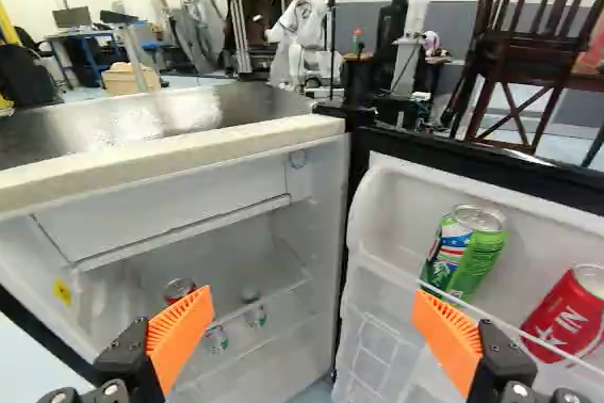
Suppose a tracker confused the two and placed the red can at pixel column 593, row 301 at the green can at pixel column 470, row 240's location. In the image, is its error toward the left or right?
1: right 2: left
2

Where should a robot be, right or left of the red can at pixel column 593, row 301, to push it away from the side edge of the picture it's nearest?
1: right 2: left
1

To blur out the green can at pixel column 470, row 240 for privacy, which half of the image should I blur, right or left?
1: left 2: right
2

